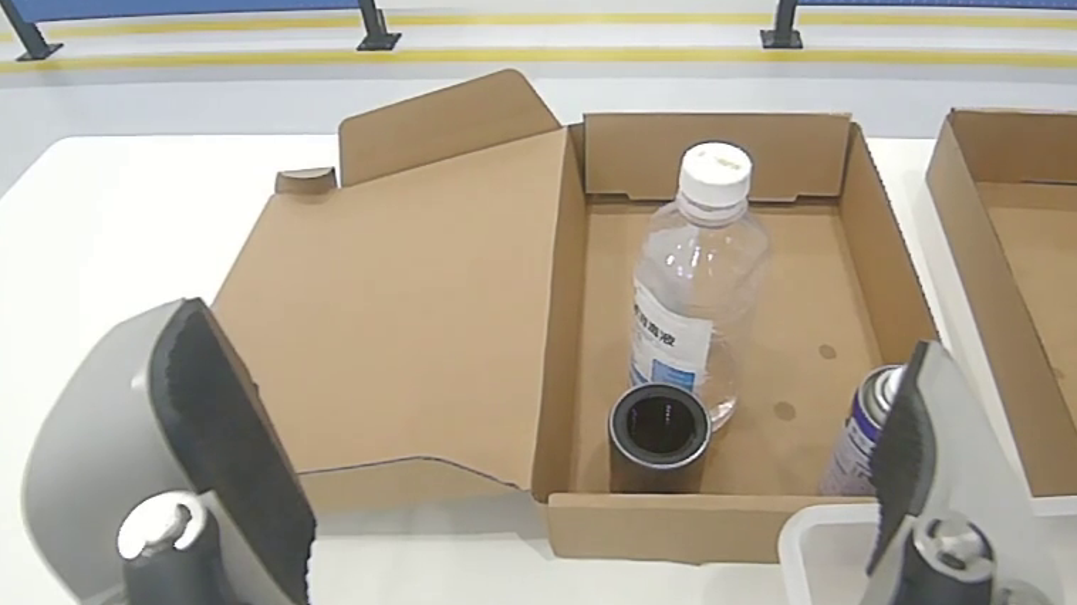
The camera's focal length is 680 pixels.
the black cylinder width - 5 cm
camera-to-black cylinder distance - 35 cm
